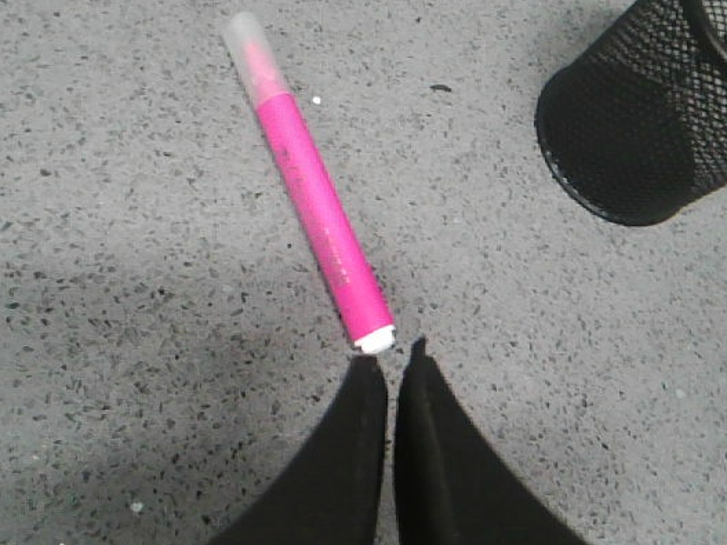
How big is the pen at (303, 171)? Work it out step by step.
True size ≈ 13.3 cm
Edge pixels: (235, 15), (381, 350)
Size in pixels = √((381 - 235)² + (350 - 15)²) = 365 px
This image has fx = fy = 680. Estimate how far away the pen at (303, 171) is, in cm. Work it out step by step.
Distance = focal length · true size / size in pixels = 680 · 13.3 / 365 = 24.8 cm
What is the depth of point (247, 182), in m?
0.245
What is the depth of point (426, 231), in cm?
26.2
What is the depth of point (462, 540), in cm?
6.5
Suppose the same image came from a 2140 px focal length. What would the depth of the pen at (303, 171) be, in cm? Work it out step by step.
Distance = focal length · true size / size in pixels = 2140 · 13.3 / 365 = 78.0 cm
